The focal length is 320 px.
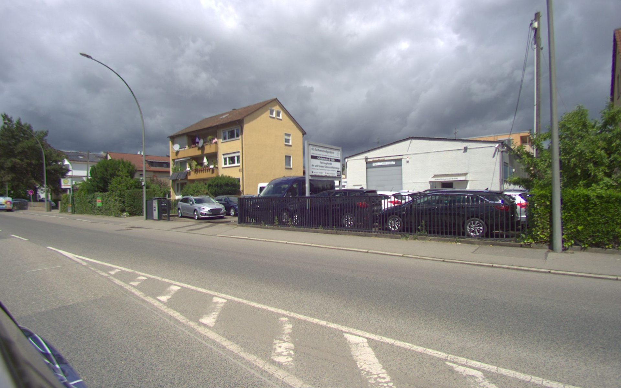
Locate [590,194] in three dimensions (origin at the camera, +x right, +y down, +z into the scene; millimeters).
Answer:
(6703, 32, 7586)

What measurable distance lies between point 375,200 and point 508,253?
14.0 ft

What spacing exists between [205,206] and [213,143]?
705 inches

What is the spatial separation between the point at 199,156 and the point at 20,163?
84.4 feet

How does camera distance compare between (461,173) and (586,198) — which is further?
(461,173)

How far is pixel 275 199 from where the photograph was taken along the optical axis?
46.6 ft

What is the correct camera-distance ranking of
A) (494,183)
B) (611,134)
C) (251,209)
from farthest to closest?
(494,183), (251,209), (611,134)

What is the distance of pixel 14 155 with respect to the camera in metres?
46.2

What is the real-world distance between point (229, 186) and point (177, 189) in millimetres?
14298

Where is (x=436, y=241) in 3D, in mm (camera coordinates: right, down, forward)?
(3962, 1428, 9778)

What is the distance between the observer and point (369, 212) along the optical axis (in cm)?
1126

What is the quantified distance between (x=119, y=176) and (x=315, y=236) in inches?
875

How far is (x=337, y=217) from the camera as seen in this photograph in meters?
12.2

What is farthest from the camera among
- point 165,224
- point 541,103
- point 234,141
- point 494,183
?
point 234,141

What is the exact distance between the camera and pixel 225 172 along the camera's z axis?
116ft

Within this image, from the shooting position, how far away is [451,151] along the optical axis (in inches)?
1144

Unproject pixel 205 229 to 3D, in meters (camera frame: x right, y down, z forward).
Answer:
(-4.92, 1.73, 15.80)

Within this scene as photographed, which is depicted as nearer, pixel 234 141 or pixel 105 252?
pixel 105 252

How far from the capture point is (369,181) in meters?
34.4

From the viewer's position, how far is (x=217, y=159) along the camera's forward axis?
36.3 metres

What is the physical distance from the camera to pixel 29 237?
13280 mm

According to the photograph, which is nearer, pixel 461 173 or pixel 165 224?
pixel 165 224

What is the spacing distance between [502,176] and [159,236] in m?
26.2
